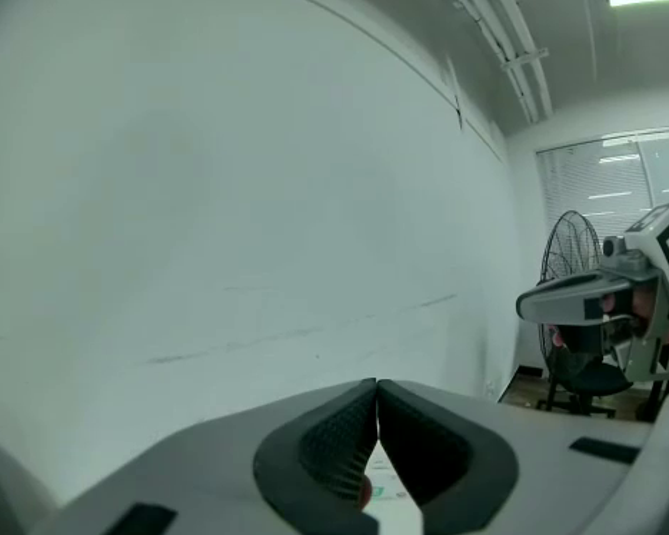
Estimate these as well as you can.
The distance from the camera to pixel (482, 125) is 1348 millimeters.
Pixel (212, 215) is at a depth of 378 millimeters.
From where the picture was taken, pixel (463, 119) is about 1056 millimeters away.
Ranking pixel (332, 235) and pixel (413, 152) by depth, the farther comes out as pixel (413, 152).
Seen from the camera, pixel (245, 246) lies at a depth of 409 millimeters.
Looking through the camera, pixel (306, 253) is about 479 millimeters away.
